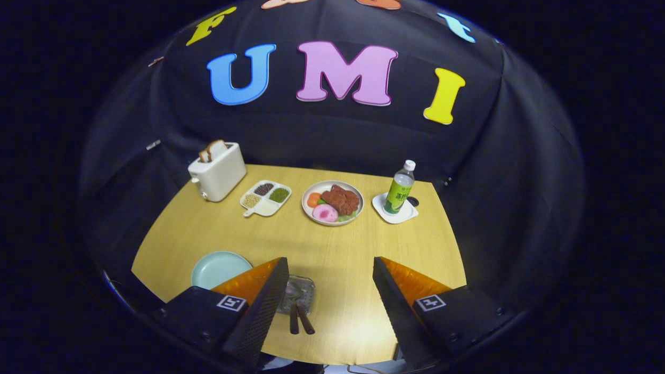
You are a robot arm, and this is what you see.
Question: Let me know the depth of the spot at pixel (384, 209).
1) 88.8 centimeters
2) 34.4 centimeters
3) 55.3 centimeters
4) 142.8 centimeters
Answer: 3

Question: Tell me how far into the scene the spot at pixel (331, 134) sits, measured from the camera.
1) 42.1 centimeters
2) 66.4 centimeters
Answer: 2

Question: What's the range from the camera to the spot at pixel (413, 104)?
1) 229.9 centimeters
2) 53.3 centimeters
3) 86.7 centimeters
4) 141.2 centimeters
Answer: 2

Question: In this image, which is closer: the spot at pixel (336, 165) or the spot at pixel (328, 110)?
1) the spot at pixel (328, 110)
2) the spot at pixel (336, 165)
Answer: 1

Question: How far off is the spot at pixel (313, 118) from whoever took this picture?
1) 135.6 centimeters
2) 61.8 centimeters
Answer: 2

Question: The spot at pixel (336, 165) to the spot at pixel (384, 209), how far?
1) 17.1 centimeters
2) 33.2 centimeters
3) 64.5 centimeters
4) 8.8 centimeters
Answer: 2

